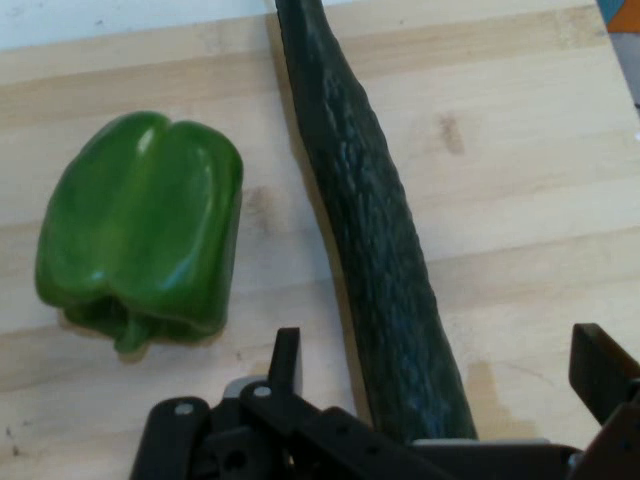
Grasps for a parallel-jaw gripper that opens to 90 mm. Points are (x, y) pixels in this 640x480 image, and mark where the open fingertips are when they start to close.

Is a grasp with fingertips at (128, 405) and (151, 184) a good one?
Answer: No

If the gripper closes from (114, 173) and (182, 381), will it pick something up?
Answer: No

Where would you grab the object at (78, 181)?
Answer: [[28, 271], [264, 262]]

